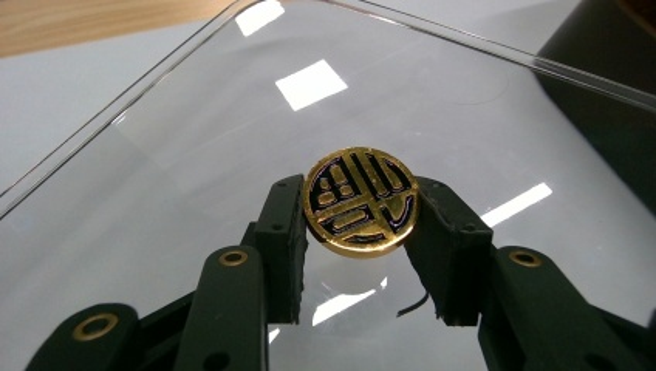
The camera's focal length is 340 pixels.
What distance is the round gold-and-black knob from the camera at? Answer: 94 mm
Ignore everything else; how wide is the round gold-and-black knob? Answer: 32 mm
